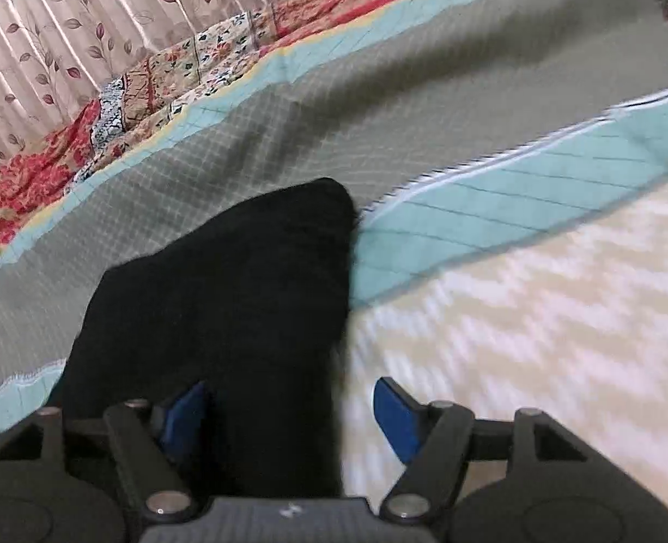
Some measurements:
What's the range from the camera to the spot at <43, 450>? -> Roughly 2.3 in from the viewpoint.
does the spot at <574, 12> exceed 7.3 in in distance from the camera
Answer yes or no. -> Yes
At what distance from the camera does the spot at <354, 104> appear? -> The depth is 15.9 in.
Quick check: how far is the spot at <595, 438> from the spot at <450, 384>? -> Roughly 2.9 in in a straight line.
